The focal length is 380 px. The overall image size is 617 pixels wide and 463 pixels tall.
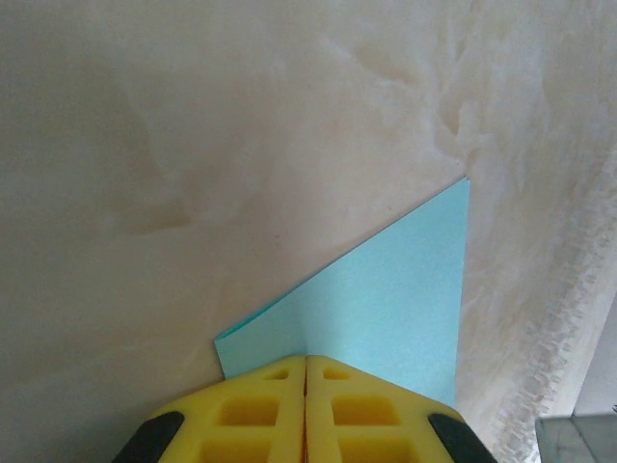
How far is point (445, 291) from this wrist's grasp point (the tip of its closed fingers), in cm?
6.9

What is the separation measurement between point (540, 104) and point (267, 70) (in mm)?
134

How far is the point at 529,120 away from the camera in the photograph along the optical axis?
0.147m

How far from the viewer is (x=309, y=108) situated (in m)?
0.073

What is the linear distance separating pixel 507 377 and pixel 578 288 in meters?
0.138

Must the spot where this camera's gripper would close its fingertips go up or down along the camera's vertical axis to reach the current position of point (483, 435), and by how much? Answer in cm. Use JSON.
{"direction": "down", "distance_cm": 9.1}

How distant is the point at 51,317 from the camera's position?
0.053m

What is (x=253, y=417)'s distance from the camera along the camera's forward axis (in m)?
0.072

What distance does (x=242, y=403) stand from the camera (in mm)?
71

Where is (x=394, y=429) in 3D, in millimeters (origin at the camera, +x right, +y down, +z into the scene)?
(14, 30, 59)

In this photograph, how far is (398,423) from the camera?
6.2cm

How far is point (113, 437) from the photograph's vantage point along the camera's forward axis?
64 mm

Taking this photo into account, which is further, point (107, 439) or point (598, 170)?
point (598, 170)

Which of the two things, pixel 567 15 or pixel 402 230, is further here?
pixel 567 15

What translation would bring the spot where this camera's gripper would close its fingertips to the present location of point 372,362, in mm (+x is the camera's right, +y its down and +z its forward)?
(21, 5, 23)

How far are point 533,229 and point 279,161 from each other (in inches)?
6.55

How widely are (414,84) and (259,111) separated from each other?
0.152ft

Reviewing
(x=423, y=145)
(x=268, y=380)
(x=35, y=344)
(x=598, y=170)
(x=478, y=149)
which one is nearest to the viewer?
(x=35, y=344)

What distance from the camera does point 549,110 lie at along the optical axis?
158 millimetres

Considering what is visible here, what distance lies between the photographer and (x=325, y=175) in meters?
0.081

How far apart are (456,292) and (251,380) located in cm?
9.9

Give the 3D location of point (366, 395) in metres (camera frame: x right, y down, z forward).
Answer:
(0.012, 0.030, 0.070)

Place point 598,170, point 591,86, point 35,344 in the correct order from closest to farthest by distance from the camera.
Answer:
point 35,344, point 591,86, point 598,170

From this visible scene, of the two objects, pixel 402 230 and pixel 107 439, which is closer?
pixel 107 439

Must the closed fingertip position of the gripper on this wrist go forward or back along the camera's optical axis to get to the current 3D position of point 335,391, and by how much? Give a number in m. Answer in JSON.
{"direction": "back", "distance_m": 0.023}

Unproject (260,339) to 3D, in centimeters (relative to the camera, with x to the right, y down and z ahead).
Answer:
(-0.9, 2.2, 8.2)

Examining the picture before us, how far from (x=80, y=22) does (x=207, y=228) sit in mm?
34
